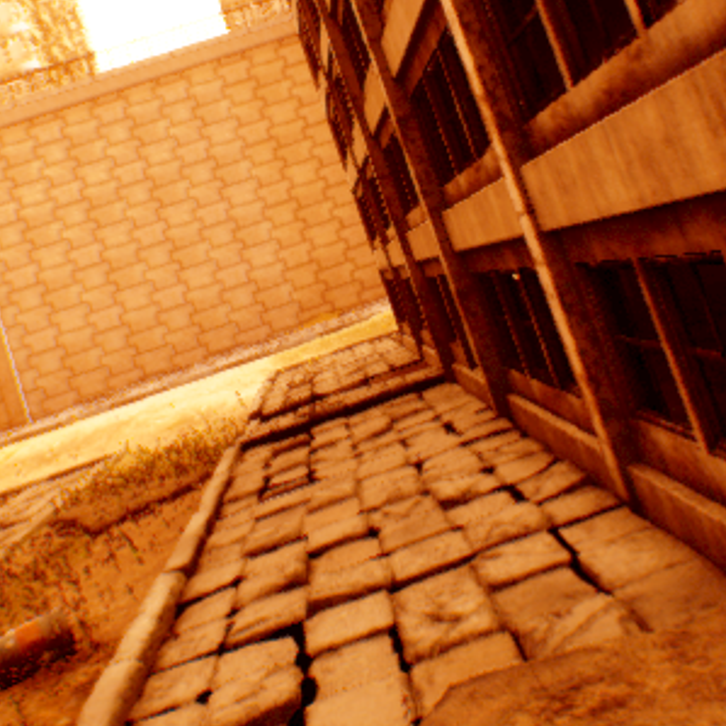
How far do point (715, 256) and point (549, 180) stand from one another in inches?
85.0

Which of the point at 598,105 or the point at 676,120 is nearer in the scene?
the point at 676,120

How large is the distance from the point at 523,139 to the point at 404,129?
5210 millimetres

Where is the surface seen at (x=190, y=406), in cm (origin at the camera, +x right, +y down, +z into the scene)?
(-660, 141, 3024)

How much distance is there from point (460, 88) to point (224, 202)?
1534 inches

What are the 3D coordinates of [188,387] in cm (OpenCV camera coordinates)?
(-779, 80, 3505)

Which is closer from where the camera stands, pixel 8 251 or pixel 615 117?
pixel 615 117

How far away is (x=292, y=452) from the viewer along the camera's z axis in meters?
16.0

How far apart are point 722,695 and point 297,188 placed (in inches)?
1758

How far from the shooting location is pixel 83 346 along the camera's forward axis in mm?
46864

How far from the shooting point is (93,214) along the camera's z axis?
4606cm

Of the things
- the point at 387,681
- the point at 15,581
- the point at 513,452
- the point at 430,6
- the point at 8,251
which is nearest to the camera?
the point at 387,681

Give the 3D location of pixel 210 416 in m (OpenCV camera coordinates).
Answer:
(-5.57, 1.68, 28.81)

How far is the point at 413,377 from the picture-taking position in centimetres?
1949

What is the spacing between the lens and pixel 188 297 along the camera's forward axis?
4696cm

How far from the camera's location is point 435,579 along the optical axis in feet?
26.1

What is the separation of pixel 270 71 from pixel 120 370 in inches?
803

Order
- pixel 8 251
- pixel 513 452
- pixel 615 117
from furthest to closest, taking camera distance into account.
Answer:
pixel 8 251 > pixel 513 452 > pixel 615 117

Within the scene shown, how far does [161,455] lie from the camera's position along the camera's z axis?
22.6m

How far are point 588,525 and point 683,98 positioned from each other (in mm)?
4754

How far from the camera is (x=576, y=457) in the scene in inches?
385

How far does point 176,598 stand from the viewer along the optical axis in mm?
9694

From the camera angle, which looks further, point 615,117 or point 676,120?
point 615,117
